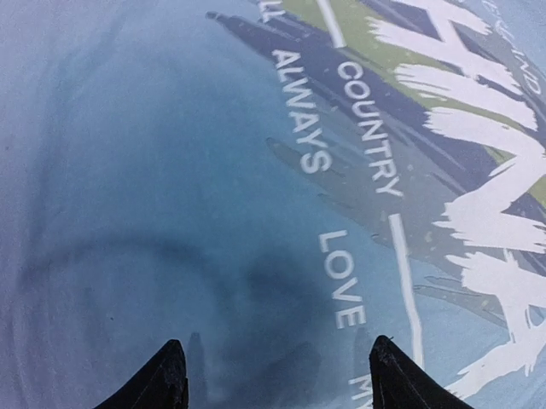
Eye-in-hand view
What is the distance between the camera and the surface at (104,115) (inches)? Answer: 4.9in
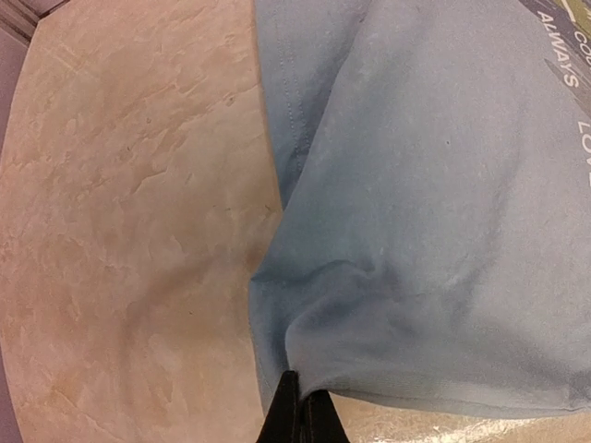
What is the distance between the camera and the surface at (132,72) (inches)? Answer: 8.1in
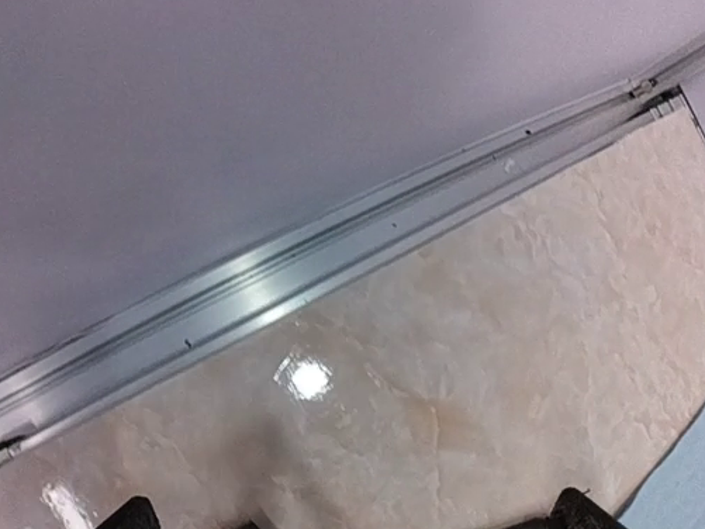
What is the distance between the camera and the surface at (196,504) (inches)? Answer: 8.8in
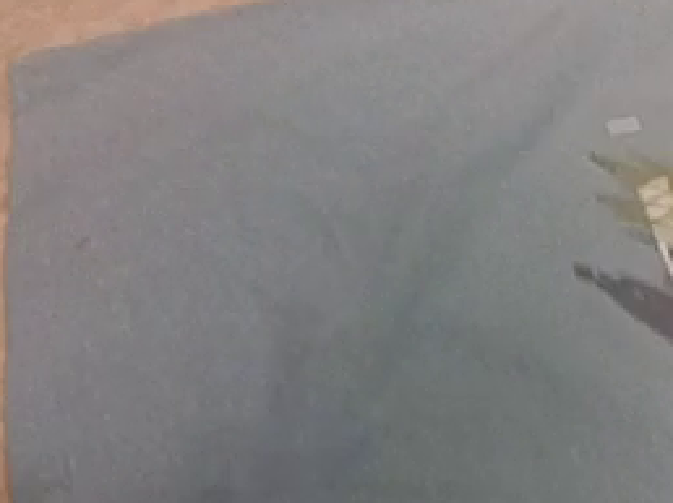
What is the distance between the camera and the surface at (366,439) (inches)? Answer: 10.9in
